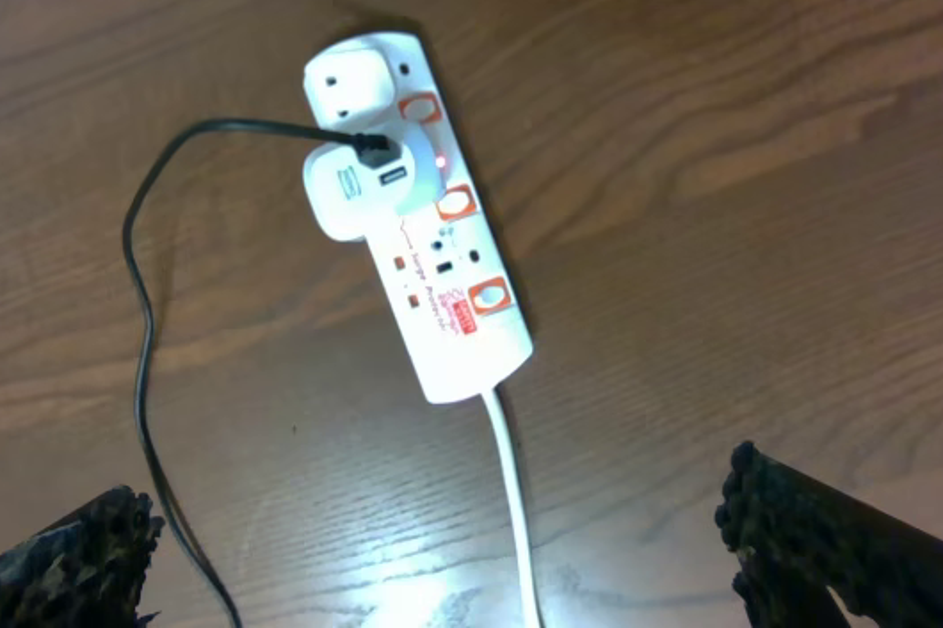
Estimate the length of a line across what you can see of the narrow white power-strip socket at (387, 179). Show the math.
True size ~ 20.5 cm
Opposite edges: (335, 44), (471, 396)
Size in the image = sqrt((471 - 335)**2 + (396 - 44)**2) = 377 px
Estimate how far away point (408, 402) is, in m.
0.35
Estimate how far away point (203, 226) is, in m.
0.36
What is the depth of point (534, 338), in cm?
33.5
